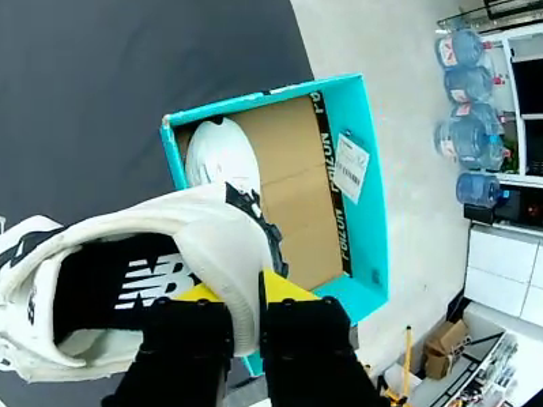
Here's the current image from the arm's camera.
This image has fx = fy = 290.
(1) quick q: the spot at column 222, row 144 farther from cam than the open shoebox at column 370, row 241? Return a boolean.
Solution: false
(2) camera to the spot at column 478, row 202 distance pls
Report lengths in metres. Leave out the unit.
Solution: 2.006
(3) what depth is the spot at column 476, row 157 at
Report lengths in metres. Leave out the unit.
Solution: 1.646
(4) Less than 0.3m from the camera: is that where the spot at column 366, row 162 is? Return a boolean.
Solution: false
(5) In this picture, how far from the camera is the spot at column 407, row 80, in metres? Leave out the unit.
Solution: 1.675
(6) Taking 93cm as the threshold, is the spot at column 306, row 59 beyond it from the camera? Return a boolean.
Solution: false
